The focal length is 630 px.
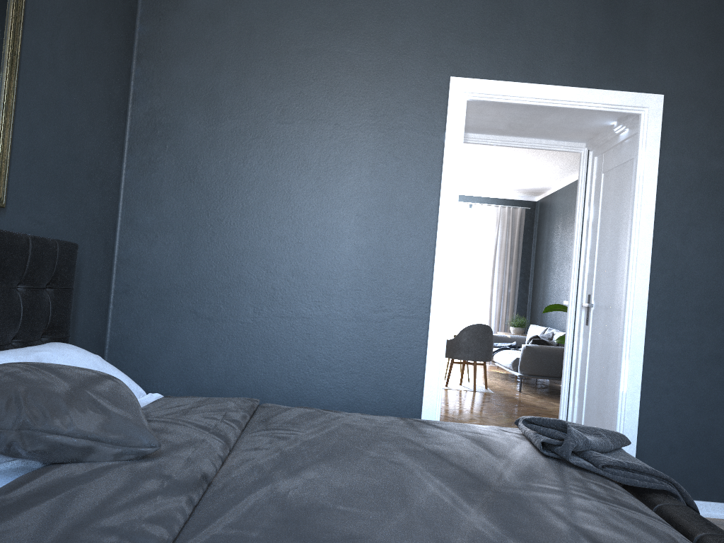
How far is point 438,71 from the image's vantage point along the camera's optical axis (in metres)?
3.48

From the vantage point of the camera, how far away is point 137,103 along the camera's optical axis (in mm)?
3478

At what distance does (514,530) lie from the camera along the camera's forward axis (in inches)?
48.7

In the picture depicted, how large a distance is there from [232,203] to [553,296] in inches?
284

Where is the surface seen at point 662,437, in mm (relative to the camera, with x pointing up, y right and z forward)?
(-852, 1642, 3431)

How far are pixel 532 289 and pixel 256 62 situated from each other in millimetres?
8366

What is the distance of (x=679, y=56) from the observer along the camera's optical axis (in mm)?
3473

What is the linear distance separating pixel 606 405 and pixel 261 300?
216 centimetres

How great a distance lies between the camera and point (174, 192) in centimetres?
347

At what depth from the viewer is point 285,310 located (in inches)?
136

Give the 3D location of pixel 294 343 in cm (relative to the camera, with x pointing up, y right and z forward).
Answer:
(-34, -37, 345)

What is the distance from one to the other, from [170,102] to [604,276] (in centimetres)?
284

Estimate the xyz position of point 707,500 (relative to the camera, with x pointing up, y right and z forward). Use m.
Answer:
(-1.20, 1.89, 3.43)

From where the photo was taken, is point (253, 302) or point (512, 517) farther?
point (253, 302)

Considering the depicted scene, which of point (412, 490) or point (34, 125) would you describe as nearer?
point (412, 490)

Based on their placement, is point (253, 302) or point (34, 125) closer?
point (34, 125)

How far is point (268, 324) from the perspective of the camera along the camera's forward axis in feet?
11.3

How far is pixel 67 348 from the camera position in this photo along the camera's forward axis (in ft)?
7.34

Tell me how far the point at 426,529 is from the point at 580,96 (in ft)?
9.49

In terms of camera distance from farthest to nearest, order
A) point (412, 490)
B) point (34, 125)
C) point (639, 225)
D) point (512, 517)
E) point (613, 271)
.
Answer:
1. point (613, 271)
2. point (639, 225)
3. point (34, 125)
4. point (412, 490)
5. point (512, 517)

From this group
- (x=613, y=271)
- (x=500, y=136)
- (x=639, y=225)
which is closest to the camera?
(x=639, y=225)

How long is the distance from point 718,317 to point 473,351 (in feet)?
13.6

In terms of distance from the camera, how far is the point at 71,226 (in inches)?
115
